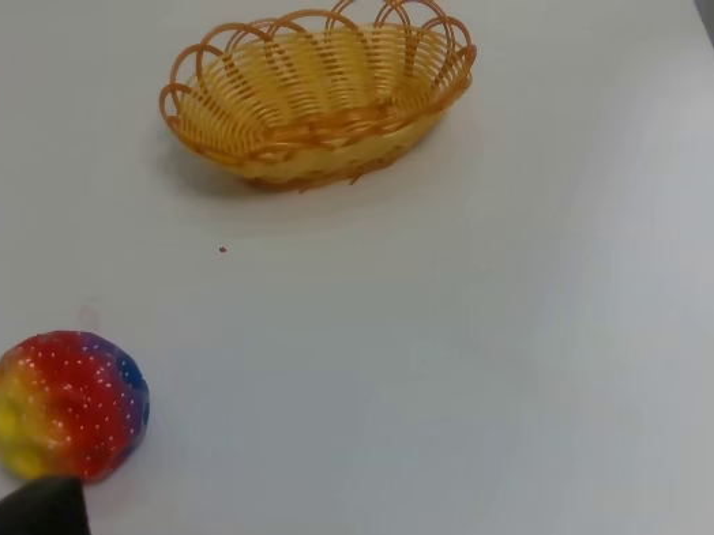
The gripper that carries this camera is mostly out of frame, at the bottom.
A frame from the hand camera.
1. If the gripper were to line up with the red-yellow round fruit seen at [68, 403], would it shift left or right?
left
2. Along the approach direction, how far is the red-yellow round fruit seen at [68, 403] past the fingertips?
approximately 20 centimetres
